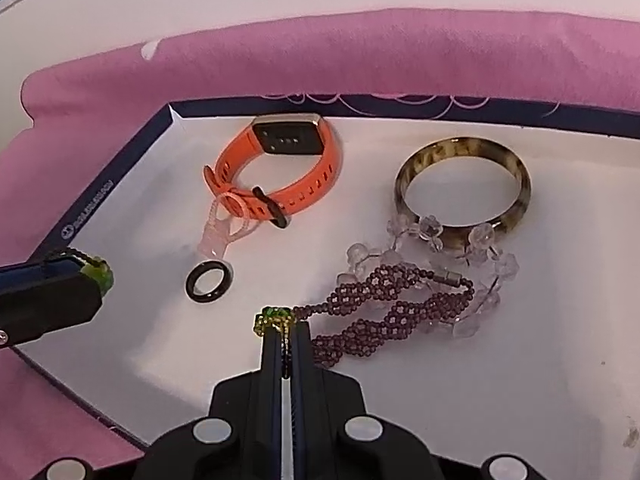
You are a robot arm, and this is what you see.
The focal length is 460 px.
Can you tell whether the orange watch is broader than 13 cm? True or false? -> false
Work out how far the orange watch is from the camera's viewpoint. -> 23.9 cm
